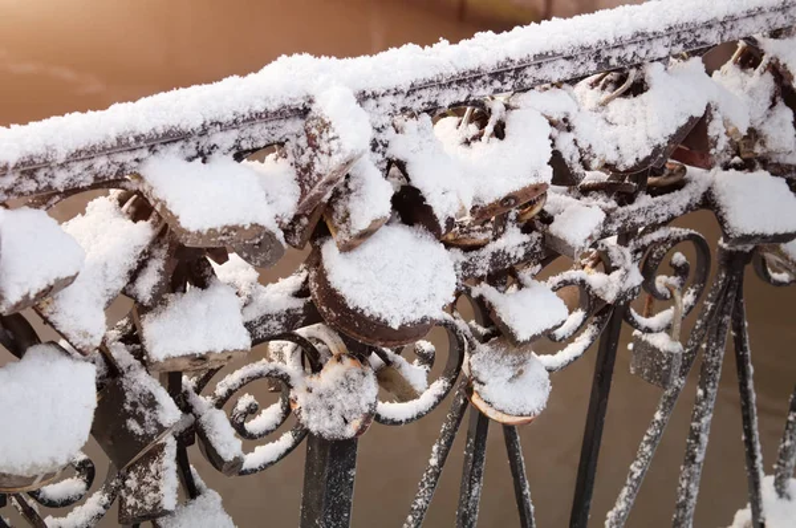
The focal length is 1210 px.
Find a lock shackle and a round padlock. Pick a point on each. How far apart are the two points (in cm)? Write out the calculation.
Lock shackle: pixel (677, 311), depth ≈ 85.2 cm
Round padlock: pixel (334, 392), depth ≈ 66.4 cm
Offset in the image plane ≈ 23.5 cm
Depth offset = 85.2 - 66.4 = 18.8 cm
Straight-line distance = sqrt(offset in the image plane^2 + depth offset^2) = sqrt(23.5^2 + 18.8^2) = 30.1 cm
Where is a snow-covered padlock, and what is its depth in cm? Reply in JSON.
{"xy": [384, 285], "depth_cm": 61.2}
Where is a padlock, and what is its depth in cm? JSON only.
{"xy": [132, 410], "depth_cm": 59.5}
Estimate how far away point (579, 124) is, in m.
0.68
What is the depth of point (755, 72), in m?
0.79
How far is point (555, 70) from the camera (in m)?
0.66
